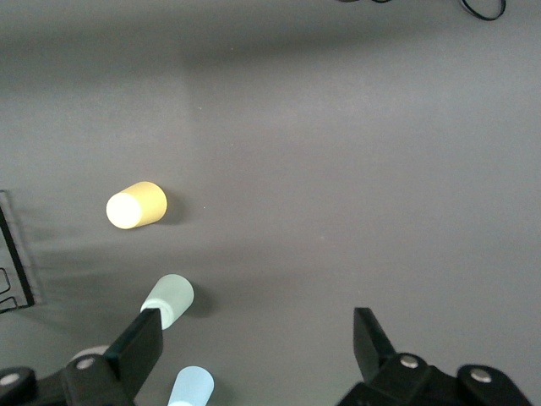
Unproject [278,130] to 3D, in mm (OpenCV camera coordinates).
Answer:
(10, -125, 557)

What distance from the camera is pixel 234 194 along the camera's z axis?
57.9 cm

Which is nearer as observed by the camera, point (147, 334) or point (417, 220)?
point (147, 334)

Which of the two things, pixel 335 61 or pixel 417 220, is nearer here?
pixel 335 61

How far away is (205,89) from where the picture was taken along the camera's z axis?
1.805 feet

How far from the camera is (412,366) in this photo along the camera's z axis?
0.101m

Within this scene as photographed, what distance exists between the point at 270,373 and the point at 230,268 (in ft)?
0.750

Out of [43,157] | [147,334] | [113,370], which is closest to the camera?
[113,370]

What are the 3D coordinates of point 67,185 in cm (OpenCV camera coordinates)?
(-37.3, -3.4, 58.9)

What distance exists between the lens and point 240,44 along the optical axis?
1.758 feet

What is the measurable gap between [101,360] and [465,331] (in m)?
0.677

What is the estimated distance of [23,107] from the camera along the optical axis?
0.568 metres

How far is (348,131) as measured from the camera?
55.2 cm

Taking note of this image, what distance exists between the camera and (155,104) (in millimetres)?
558

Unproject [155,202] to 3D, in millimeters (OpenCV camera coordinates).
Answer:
(-198, -3, 554)

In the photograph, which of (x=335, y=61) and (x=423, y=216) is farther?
(x=423, y=216)

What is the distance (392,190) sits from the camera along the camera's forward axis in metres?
0.567

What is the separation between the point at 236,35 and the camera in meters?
0.534

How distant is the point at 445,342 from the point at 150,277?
0.570 metres

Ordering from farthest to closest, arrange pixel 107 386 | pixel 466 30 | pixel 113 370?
pixel 466 30
pixel 113 370
pixel 107 386

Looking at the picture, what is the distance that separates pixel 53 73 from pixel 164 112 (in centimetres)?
20.1

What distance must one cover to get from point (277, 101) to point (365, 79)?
14.9 centimetres
